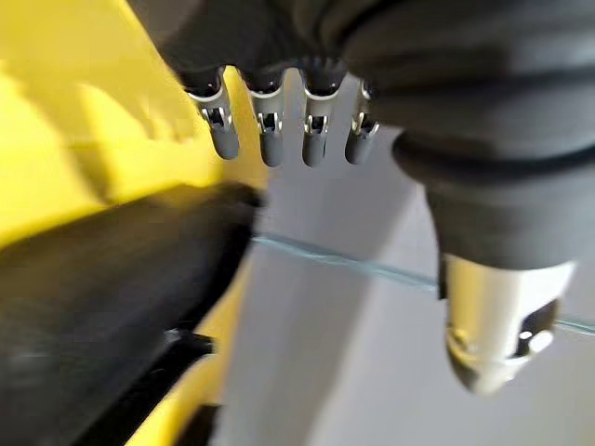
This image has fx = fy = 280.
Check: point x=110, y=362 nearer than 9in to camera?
yes
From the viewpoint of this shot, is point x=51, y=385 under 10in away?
yes
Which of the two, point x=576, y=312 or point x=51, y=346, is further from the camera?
Point x=576, y=312 is more distant.
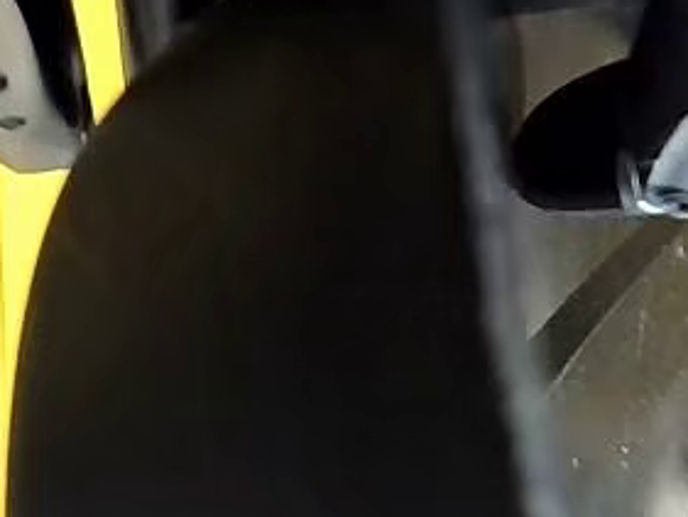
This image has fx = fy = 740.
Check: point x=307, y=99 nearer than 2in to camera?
no
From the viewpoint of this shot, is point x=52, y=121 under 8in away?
yes
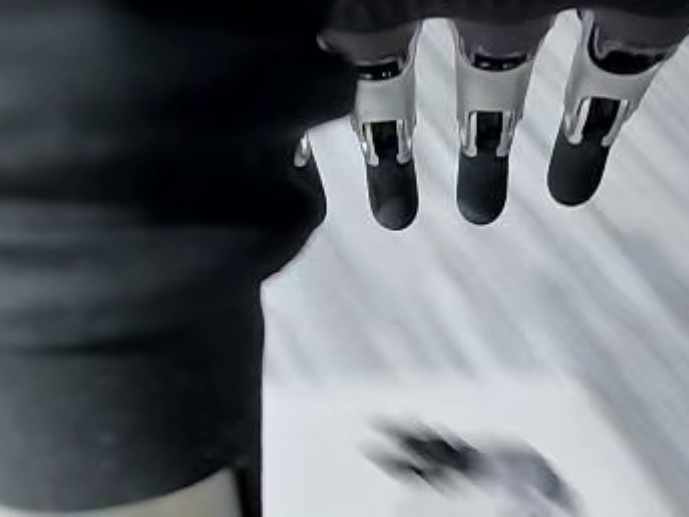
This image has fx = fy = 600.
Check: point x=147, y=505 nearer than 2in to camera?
no
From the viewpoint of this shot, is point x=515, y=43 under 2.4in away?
no
